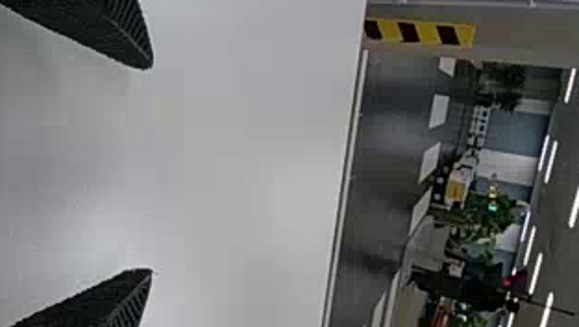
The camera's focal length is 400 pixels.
<question>Which object, the spot at [515, 78] or the spot at [335, 305], has more distance to the camera?</question>
<answer>the spot at [515, 78]</answer>
<question>Hey, which is nearer the camera, the spot at [555, 113] or the spot at [21, 63]?</question>
<answer>the spot at [21, 63]</answer>
<question>Which is the more distant of the spot at [344, 187] and the spot at [344, 318]?</question>
<answer>the spot at [344, 318]</answer>
<question>Tell me the distance from the viewpoint to the spot at [339, 235]. (Unit: cm)</question>
<answer>329 centimetres</answer>
<question>Estimate the real-world distance between the spot at [555, 113] and the spot at [335, 305]. (Unit: cm)</question>
<answer>1057 centimetres</answer>
<question>Compute the norm of the vector from the spot at [344, 187] to the spot at [344, 318]. (Unit: cm)</question>
<answer>157 centimetres</answer>
